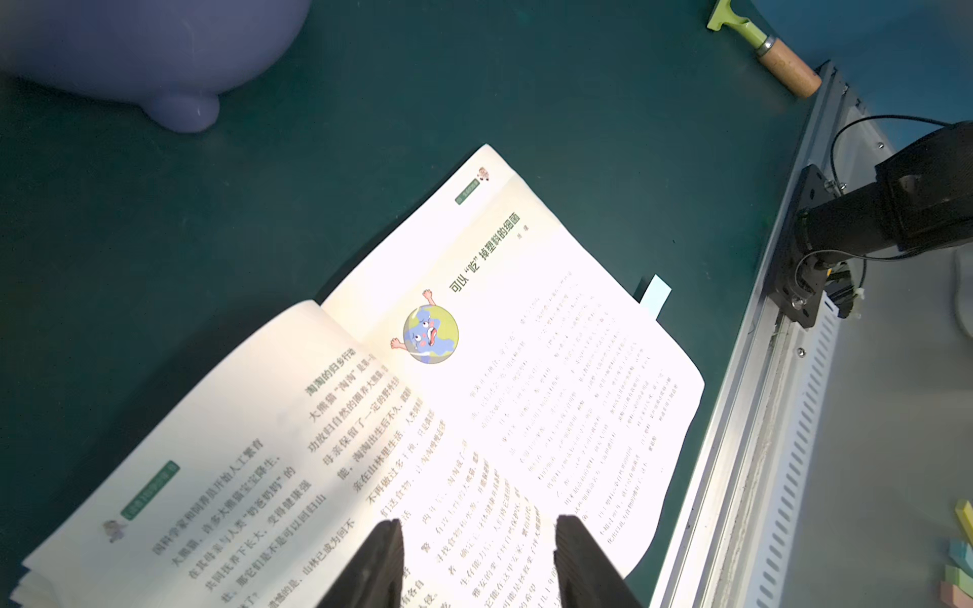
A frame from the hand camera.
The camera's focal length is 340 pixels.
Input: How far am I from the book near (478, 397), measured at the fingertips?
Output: 11.5cm
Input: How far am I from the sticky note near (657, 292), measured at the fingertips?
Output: 24.9cm
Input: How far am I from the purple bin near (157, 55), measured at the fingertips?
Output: 20.8cm
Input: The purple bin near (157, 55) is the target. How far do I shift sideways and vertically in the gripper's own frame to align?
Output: 13.5cm left, 11.4cm up
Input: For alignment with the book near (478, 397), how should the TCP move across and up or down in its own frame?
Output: 0.2cm left, 5.1cm down
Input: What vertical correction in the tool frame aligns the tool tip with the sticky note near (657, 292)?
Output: 2.6cm down
